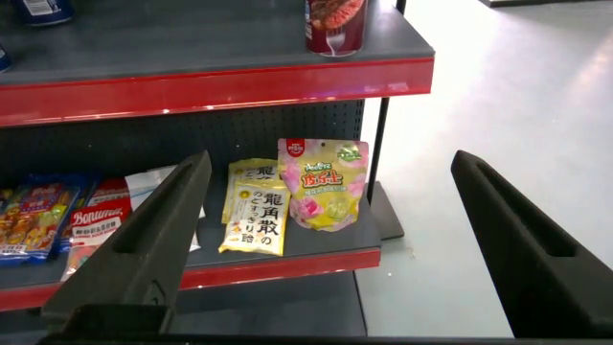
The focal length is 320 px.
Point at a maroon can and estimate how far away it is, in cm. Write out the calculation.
Pixel: (335, 17)
Endpoints: (306, 28), (363, 28)
Size in the image = 363 - 306 = 57 px
Real size ~ 6.0 cm
Depth = focal length * real size / size in the image = 320 * 6.0 / 57 = 33.7 cm
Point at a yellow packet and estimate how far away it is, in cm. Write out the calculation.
Pixel: (259, 217)
Endpoints: (232, 213), (286, 220)
Size in the image = sqrt((286 - 232)**2 + (220 - 213)**2) = 54 px
Real size ~ 12.0 cm
Depth = focal length * real size / size in the image = 320 * 12.0 / 54 = 71.1 cm
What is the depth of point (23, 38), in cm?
41.4
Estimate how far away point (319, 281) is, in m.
1.035
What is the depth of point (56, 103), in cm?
32.2
